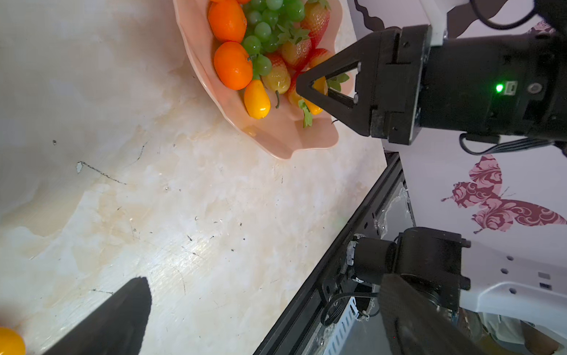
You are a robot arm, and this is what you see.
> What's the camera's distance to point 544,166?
Approx. 0.511 meters
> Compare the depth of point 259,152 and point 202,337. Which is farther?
Point 259,152
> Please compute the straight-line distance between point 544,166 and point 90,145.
Approx. 0.721 meters
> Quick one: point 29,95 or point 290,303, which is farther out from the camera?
Point 290,303
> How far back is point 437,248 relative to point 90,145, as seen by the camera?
Approx. 0.185 meters
